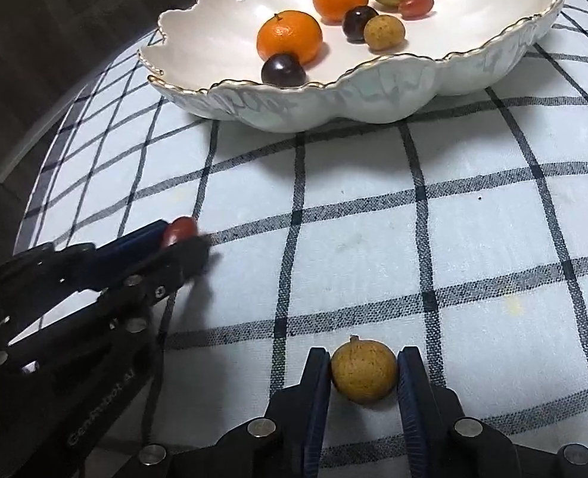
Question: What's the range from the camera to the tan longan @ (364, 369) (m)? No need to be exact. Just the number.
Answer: 0.10

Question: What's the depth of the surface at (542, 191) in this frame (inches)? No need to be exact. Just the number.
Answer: 6

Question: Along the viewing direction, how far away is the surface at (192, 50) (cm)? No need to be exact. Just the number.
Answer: 25

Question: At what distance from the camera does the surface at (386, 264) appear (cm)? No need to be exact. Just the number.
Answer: 15

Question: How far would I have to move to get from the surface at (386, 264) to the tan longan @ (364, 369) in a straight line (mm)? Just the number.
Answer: 59

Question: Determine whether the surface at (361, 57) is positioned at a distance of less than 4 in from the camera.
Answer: Nope

